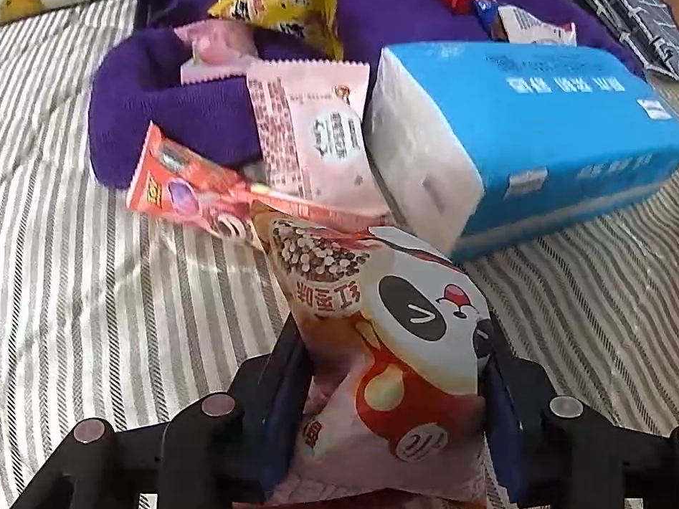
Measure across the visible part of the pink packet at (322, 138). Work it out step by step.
Real size ≈ 4.2 cm
Opposite edges: (261, 146), (361, 133)
Size in pixels = √((361 − 261)² + (146 − 133)²) = 101 px
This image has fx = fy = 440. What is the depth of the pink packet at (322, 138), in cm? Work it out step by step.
Distance from the camera = focal length × real size / size in pixels = 440 × 4.2 / 101 = 18.3 cm
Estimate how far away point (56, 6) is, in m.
0.25
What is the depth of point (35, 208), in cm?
15.6
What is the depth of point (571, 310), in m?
0.18
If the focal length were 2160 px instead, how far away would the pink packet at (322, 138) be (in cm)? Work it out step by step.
Distance from the camera = focal length × real size / size in pixels = 2160 × 4.2 / 101 = 89.8 cm
